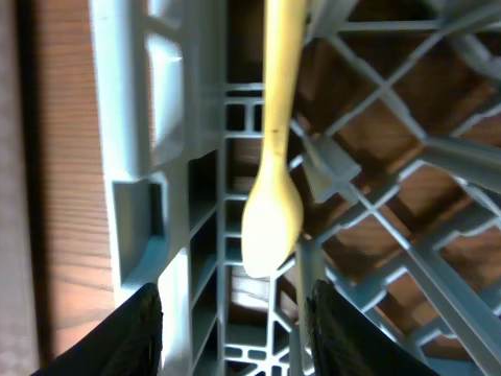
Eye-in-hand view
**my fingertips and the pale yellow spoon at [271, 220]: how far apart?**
6.6 cm.

